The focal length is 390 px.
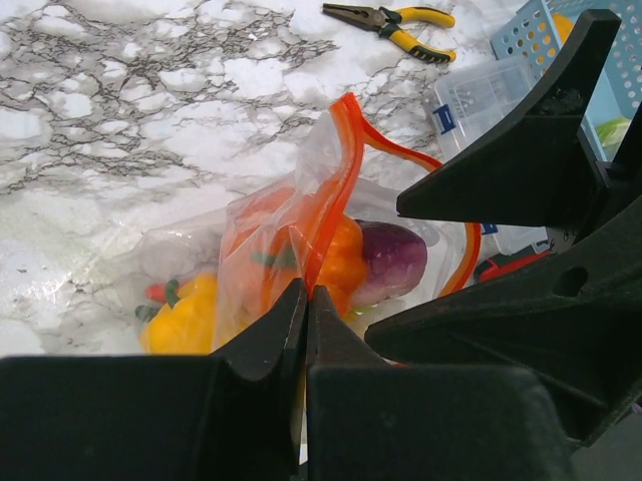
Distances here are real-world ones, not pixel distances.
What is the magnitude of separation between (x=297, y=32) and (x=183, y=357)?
16.94 inches

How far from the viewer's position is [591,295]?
9.4cm

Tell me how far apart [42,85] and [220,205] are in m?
0.169

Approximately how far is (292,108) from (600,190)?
0.299 m

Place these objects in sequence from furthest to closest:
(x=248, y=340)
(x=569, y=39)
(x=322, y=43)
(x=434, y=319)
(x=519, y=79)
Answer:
(x=519, y=79) → (x=322, y=43) → (x=569, y=39) → (x=434, y=319) → (x=248, y=340)

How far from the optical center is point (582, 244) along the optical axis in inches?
4.02

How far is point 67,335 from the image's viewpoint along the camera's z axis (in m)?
0.302

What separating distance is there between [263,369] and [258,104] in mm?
349

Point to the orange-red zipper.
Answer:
(346, 149)

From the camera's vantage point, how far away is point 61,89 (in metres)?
0.319

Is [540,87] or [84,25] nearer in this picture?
[540,87]

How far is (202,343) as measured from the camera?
0.840 ft

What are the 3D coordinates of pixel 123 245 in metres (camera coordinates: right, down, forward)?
(-0.165, 0.000, 0.323)

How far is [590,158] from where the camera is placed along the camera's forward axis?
0.163 m

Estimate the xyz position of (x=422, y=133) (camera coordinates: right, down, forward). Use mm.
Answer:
(111, -125, 440)

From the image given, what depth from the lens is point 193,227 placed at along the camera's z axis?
1.128 feet

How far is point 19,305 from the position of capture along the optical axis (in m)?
0.294

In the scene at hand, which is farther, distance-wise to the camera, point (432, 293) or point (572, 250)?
point (432, 293)
